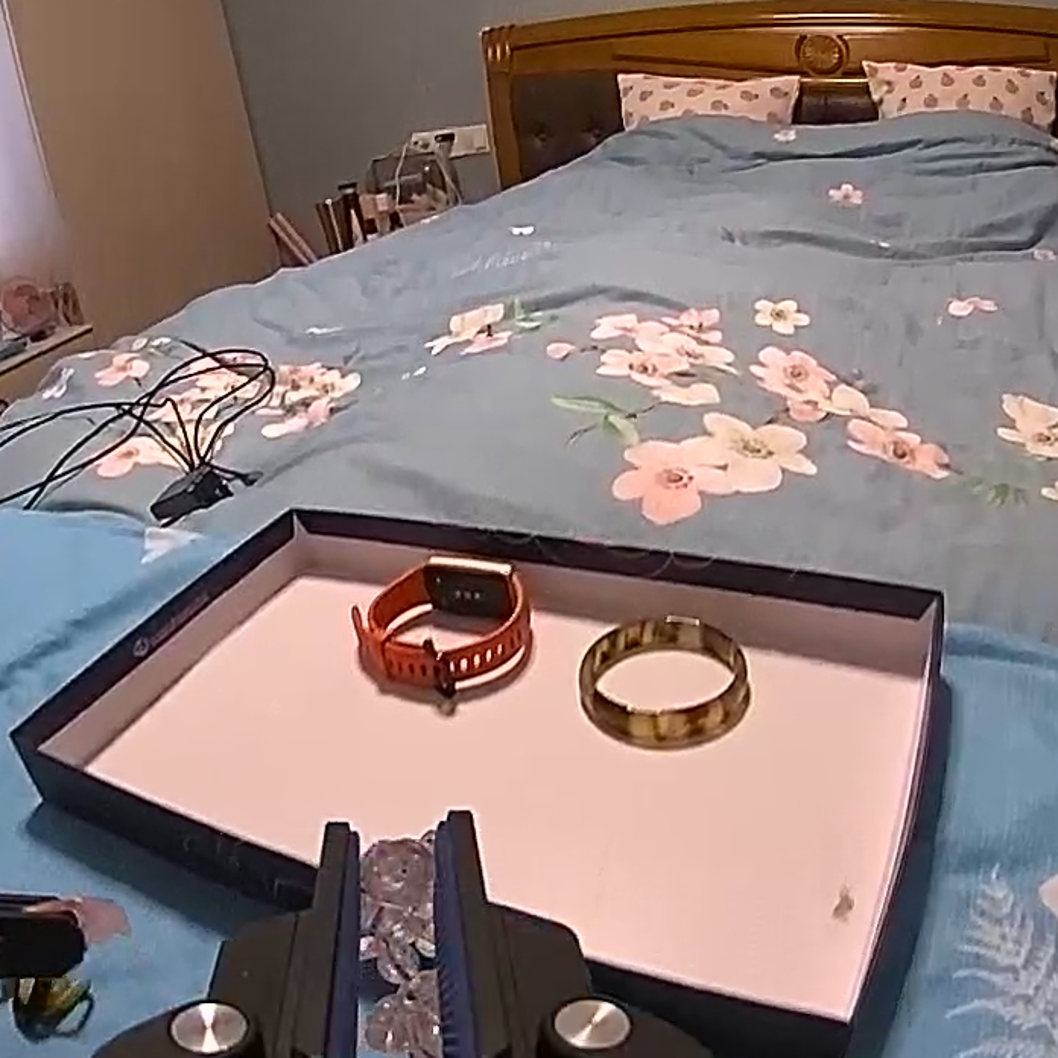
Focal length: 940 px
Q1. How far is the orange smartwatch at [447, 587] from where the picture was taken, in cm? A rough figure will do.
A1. ~39 cm

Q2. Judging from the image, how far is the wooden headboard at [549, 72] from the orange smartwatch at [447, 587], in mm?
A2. ~2216 mm

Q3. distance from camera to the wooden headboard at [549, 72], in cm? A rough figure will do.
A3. ~207 cm

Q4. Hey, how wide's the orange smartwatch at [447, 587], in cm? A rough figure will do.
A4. ~7 cm

